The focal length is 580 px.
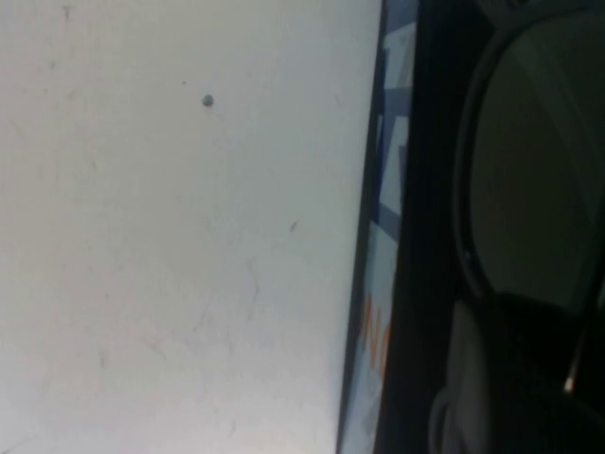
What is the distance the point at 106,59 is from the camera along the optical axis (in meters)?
0.172

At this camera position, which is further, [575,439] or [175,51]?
[175,51]

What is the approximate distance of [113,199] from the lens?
179 mm

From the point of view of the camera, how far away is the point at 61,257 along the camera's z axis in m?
0.181

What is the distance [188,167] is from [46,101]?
0.045m

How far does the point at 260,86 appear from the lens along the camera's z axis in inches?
6.90

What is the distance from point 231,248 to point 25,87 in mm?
76

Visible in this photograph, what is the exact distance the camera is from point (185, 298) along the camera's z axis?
18.5cm

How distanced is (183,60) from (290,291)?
0.078m

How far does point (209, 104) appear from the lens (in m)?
0.176

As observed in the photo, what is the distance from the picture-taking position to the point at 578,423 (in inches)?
2.81

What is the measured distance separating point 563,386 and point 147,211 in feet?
0.435

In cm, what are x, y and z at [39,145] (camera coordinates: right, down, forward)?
(-7.8, -2.4, 17.5)

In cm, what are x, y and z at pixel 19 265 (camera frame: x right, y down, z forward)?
(-8.7, 1.2, 18.0)

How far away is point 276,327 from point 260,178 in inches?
1.94

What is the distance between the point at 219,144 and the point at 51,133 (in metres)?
0.050

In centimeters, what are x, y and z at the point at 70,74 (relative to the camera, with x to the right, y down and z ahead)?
(-6.8, -4.5, 17.2)

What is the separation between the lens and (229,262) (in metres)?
0.184

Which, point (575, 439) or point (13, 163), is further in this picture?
point (13, 163)

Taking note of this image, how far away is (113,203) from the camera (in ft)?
0.587
